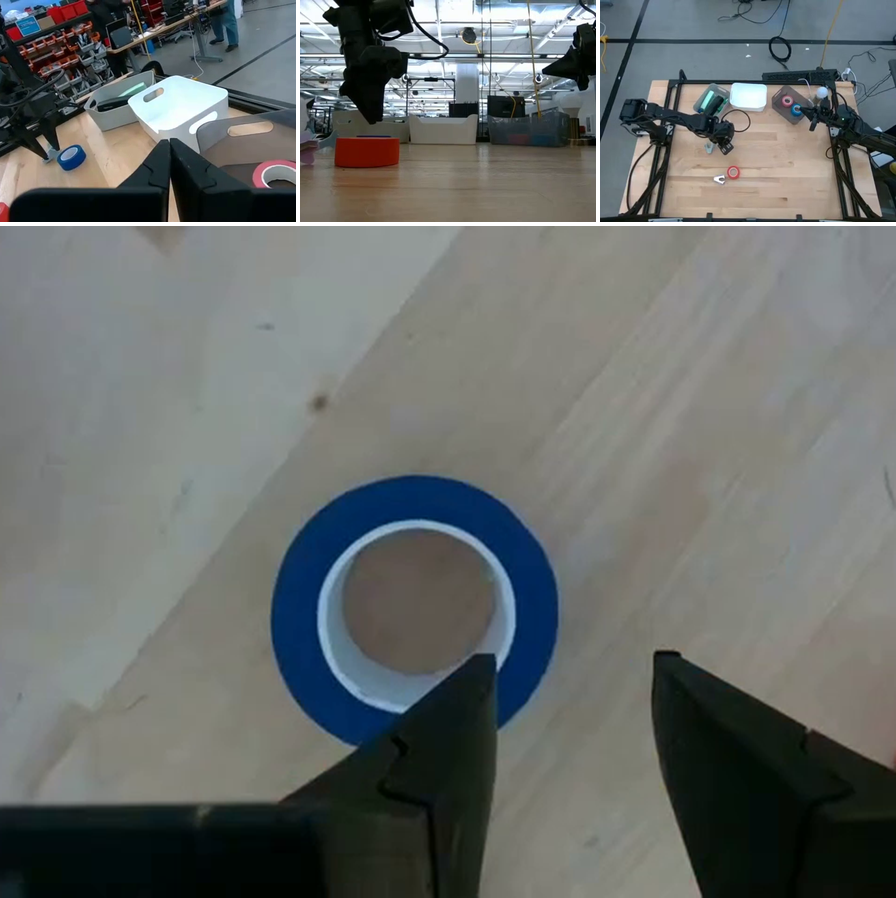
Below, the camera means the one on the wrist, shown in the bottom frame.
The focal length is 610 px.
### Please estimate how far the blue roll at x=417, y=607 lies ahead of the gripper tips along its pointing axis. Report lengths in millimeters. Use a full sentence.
Along the gripper's pointing direction, the blue roll at x=417, y=607 lies ahead of the fingertips by 41 millimeters.

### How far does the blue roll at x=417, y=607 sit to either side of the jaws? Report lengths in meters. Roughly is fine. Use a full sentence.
The lateral offset of the blue roll at x=417, y=607 from the gripper fingertips is 0.03 meters to the left.

